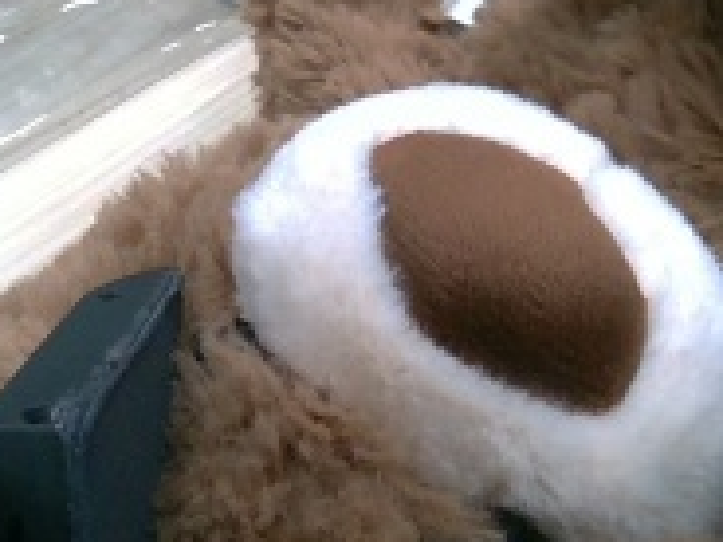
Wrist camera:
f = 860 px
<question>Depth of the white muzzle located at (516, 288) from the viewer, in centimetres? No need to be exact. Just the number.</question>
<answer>9</answer>
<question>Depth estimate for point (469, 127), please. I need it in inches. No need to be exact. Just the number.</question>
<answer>4</answer>
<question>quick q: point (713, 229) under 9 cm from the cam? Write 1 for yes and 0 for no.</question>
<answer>0</answer>
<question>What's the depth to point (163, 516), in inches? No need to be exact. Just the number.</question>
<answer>3</answer>
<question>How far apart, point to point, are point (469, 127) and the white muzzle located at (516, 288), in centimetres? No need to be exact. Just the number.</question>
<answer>3</answer>
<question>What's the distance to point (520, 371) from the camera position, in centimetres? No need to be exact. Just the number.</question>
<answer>9</answer>
